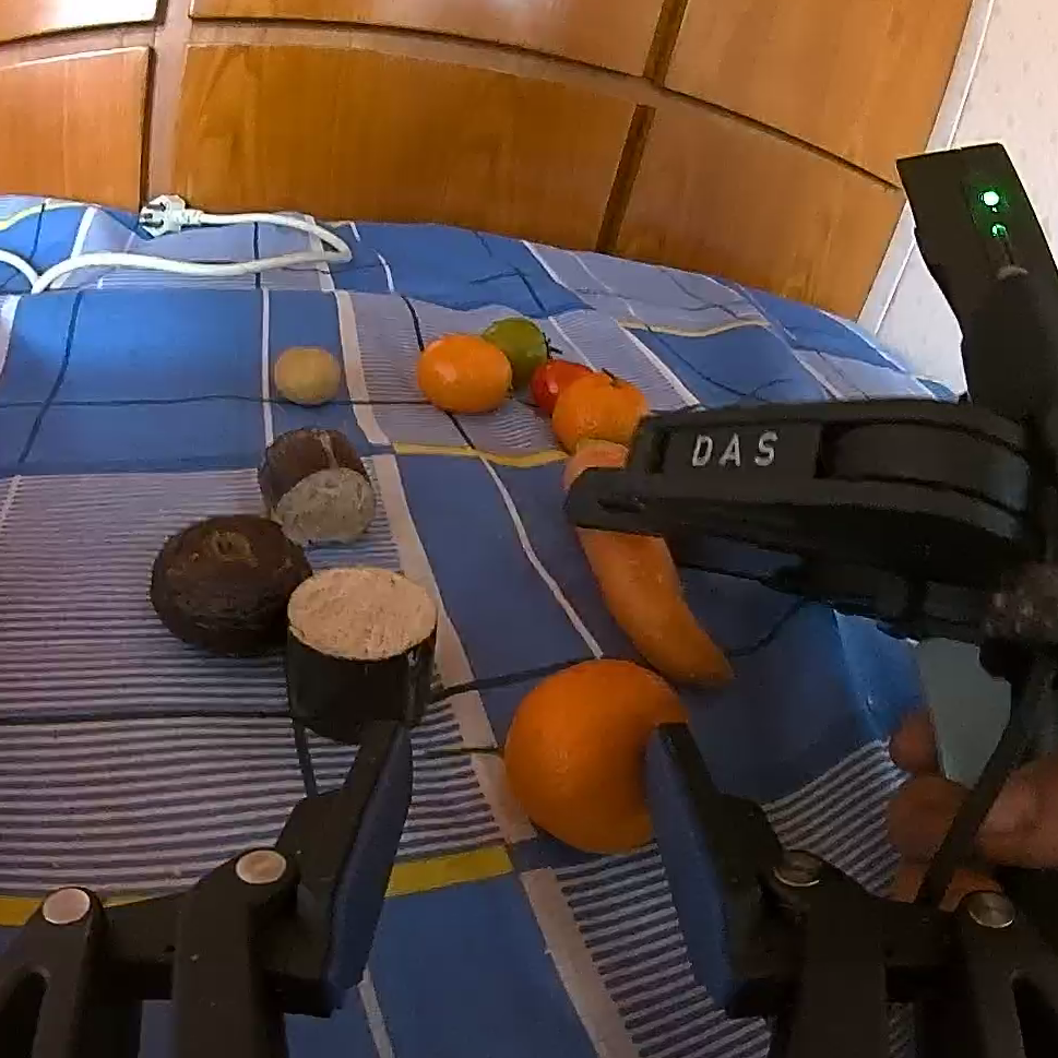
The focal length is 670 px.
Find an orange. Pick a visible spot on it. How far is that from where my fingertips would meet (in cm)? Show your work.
Where the fingertips would meet: at (523, 736), depth ≈ 13.1 cm
Orange: at (582, 729), depth ≈ 12.5 cm
Ahead = object depth − fingertip depth = 12.5 − 13.1 = -0.6 cm
Right of the fingertips ≈ 1.1 cm
Down from the fingertips ≈ -0.3 cm
Total distance = √(ahead² + right² + down²) = √((-0.6)² + 1.1² + (-0.3)²) = 1.3 cm
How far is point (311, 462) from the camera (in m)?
0.183
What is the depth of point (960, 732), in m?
0.106
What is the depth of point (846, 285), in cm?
68.3
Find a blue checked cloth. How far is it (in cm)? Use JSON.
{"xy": [527, 1055], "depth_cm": 9.8}
